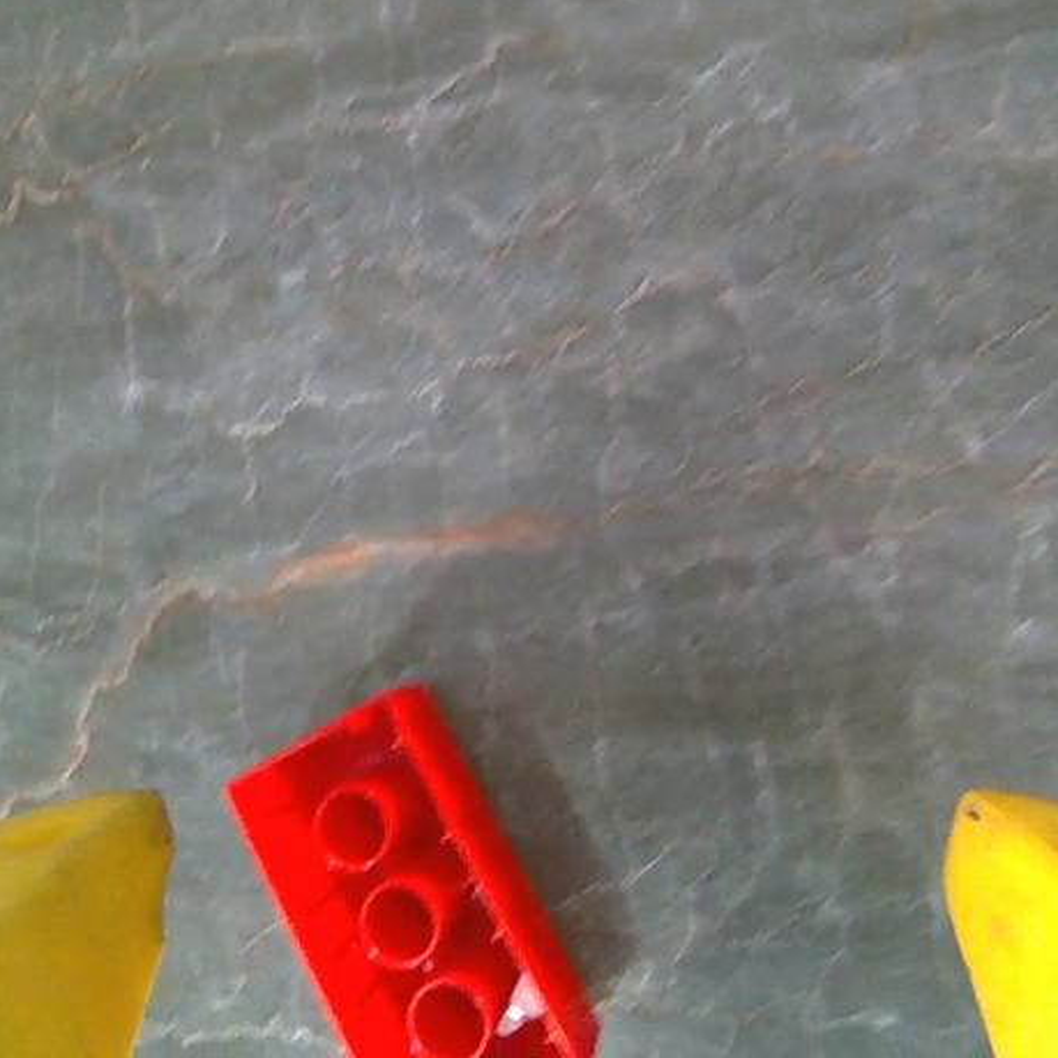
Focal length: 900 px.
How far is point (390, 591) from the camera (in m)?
0.166
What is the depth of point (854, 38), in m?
0.166
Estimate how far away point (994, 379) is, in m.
0.154
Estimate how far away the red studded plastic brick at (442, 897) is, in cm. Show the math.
True span ~ 3.6 cm
Edge pixels: (307, 965), (517, 860)
Span in pixels = sqrt((517 - 307)**2 + (965 - 860)**2) = 235 px
Distance = focal length * true span / span in pixels = 900 * 3.6 / 235 = 13.8 cm
